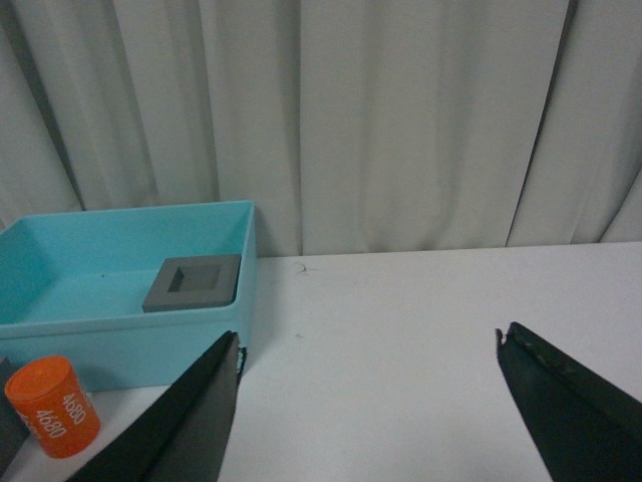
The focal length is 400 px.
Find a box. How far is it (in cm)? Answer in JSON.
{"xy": [78, 271], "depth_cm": 58.9}
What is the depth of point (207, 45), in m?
0.45
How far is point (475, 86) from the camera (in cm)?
48.1
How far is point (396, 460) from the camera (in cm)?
34.3
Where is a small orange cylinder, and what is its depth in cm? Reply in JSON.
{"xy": [45, 394], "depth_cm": 31.3}
